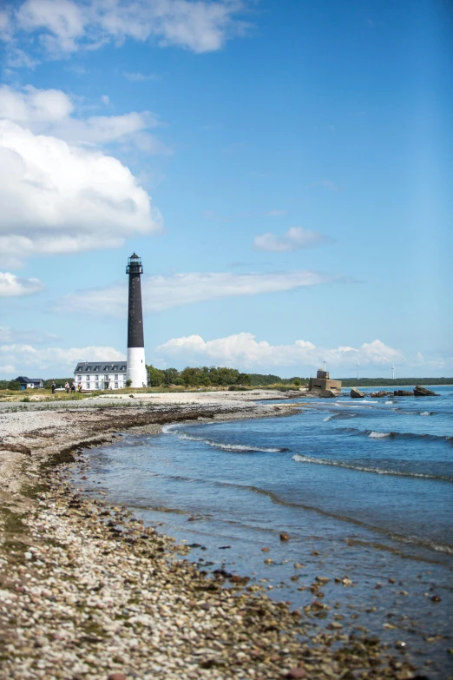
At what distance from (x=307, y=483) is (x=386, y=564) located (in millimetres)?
8589

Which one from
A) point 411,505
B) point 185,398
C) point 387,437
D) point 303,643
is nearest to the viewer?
point 303,643

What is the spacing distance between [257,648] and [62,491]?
11.0 m

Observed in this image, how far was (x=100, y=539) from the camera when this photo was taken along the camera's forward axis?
1176 cm

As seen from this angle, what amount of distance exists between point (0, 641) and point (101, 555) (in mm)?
4287

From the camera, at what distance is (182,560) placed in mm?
10797

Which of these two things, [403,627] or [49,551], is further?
[49,551]

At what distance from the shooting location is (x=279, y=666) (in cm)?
669

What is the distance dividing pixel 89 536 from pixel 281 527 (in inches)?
175

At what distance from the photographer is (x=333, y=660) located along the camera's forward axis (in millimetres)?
6918

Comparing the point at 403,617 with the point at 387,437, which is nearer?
the point at 403,617

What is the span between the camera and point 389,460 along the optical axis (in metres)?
24.2

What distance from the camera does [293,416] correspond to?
54906 mm

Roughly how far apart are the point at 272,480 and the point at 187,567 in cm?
972

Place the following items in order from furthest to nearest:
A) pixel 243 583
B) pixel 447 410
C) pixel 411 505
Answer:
pixel 447 410
pixel 411 505
pixel 243 583

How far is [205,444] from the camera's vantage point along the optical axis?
31.0 m

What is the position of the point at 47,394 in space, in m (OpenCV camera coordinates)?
(-24.98, 7.62, 79.44)

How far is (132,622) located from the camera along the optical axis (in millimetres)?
7602

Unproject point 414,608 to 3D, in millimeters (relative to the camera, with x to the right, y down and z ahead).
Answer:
(2825, 4032, 8570)

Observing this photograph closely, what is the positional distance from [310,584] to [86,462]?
52.9ft

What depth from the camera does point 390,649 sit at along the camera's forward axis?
7266mm

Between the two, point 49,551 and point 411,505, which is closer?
point 49,551

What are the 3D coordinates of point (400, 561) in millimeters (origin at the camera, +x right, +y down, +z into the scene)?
(3320, 4222, 10875)
